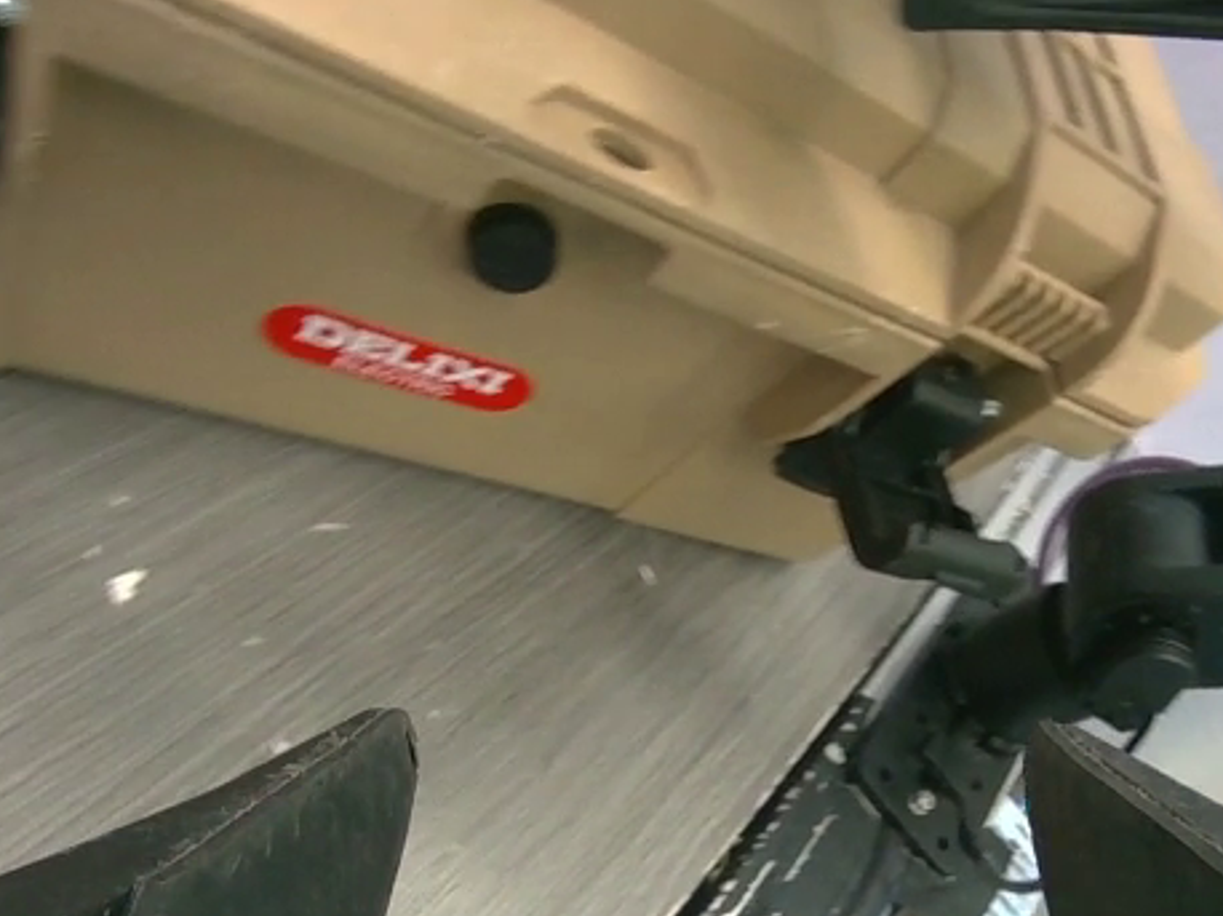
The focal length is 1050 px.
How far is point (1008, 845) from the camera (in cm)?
48.1
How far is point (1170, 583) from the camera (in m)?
0.38
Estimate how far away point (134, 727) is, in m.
0.28
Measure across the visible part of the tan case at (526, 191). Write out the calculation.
Real size ≈ 31.6 cm
Opposite edges: (14, 68), (1200, 353)
Apparent size = √((1200 − 14)² + (353 − 68)²) = 1220 px
